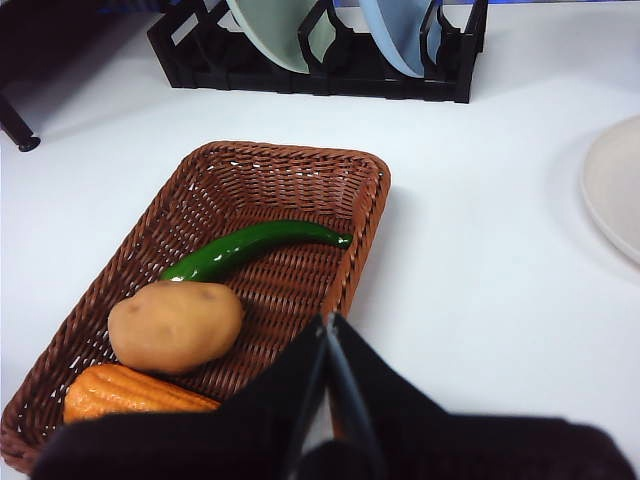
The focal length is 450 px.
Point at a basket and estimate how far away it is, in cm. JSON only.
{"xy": [230, 185], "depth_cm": 44.0}
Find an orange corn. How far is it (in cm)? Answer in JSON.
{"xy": [105, 389], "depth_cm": 29.2}
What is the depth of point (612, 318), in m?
0.33
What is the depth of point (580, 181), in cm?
38.0
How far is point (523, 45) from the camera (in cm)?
57.4
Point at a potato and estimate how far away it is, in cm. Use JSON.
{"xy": [176, 325], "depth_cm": 29.8}
